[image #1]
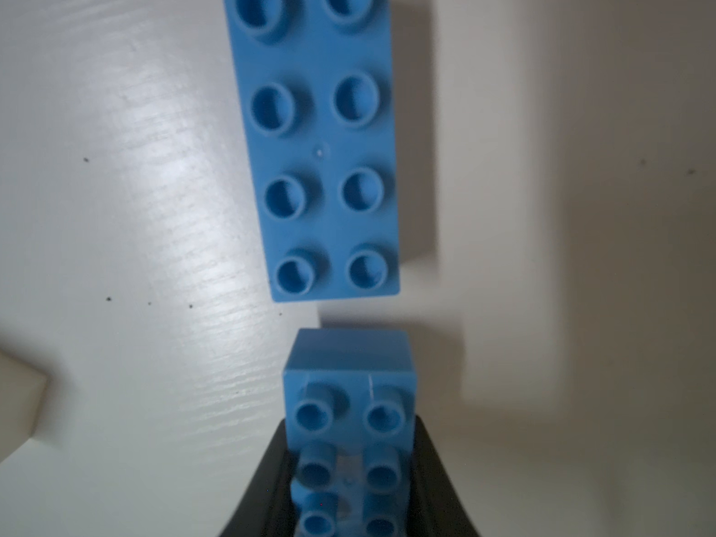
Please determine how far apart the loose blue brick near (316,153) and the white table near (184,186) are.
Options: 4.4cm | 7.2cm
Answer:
4.4cm
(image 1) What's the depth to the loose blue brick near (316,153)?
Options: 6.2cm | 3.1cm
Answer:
6.2cm
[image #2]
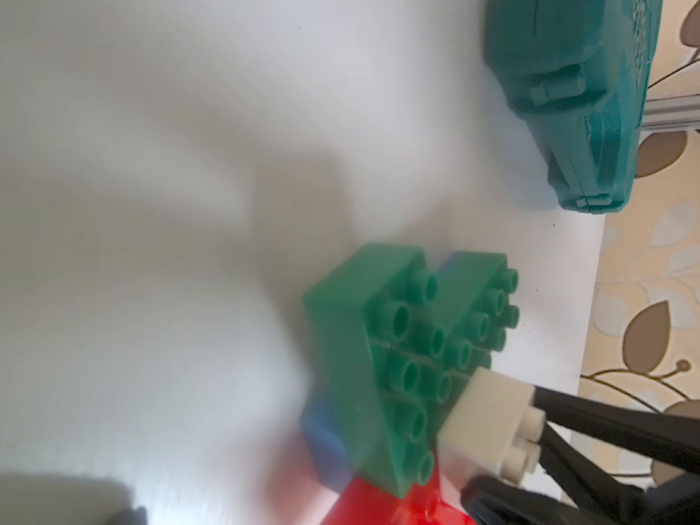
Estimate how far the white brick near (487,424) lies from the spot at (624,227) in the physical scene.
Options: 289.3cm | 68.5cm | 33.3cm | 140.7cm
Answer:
68.5cm
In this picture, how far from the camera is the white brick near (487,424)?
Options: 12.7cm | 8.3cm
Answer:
12.7cm
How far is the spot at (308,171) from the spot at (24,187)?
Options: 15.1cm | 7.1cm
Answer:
7.1cm
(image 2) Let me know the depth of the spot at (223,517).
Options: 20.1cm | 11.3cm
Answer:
11.3cm
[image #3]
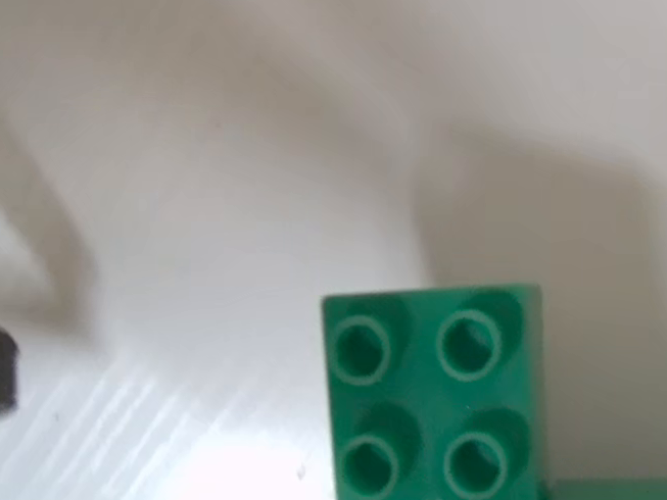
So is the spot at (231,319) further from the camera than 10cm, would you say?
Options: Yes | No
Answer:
Yes
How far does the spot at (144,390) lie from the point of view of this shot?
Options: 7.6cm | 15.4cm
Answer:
15.4cm
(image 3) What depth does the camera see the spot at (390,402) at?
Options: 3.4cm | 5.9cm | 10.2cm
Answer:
10.2cm
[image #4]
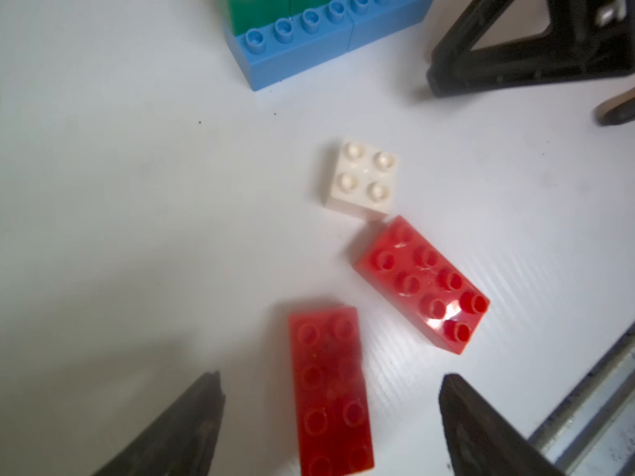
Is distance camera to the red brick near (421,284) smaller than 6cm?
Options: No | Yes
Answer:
No
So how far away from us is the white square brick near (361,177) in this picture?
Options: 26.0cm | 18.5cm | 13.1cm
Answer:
13.1cm
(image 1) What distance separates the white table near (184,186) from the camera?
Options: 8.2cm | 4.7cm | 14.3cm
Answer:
8.2cm
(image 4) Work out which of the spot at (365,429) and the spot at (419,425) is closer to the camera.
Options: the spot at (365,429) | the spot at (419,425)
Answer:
the spot at (365,429)
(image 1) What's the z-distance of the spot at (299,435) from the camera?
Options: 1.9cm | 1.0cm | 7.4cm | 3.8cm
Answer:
7.4cm
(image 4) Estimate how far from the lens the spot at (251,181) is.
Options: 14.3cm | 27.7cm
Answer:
14.3cm
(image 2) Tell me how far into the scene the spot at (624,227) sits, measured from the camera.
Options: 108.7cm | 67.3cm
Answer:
67.3cm
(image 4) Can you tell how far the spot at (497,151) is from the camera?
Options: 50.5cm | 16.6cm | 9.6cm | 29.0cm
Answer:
16.6cm
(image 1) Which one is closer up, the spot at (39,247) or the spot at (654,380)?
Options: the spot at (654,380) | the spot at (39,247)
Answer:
the spot at (39,247)
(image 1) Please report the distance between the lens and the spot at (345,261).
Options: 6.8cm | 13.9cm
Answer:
6.8cm
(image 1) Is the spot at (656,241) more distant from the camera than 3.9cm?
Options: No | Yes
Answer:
Yes
